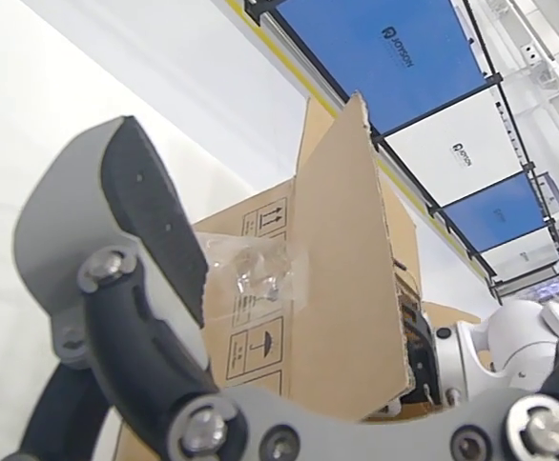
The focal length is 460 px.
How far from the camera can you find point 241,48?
2.158 m

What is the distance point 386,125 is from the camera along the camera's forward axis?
3.203 meters

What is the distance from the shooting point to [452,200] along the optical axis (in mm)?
4064

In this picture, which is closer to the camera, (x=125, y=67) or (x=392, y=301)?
(x=392, y=301)

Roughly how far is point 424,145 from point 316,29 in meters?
1.398

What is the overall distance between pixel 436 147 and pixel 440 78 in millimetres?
698

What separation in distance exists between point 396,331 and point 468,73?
3.074 metres

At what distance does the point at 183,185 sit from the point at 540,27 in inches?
418.97

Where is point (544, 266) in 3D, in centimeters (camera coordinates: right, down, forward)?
(347.1, 54.7, 572.3)

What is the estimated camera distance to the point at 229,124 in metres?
1.850

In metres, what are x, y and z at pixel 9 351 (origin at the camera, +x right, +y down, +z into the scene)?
(-0.177, 0.078, 0.359)

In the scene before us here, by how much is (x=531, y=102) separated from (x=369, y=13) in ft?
25.651

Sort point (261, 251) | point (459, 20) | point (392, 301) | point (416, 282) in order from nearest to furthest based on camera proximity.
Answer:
point (392, 301) < point (261, 251) < point (416, 282) < point (459, 20)

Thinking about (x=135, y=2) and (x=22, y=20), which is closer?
(x=22, y=20)

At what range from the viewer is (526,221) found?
14.809ft

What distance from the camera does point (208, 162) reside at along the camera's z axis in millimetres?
615

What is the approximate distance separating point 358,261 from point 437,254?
382.7 cm

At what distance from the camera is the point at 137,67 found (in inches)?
59.17

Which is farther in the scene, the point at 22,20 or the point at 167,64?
the point at 167,64

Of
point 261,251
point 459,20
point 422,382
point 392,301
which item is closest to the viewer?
point 392,301

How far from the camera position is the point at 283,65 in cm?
251.9

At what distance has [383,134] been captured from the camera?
3275mm

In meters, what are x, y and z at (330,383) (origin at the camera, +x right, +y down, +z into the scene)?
(0.029, 0.084, 0.274)
